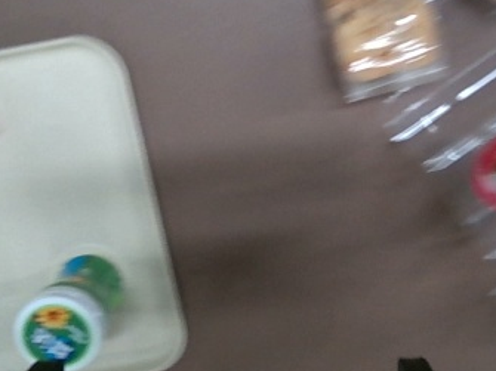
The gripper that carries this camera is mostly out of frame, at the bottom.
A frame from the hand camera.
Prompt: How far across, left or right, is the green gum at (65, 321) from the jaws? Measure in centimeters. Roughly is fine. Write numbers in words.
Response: Left by twelve centimetres

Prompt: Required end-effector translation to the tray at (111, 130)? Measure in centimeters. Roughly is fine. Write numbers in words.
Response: Left by eleven centimetres, up by five centimetres, forward by twenty-seven centimetres

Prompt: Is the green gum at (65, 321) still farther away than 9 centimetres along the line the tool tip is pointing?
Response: Yes

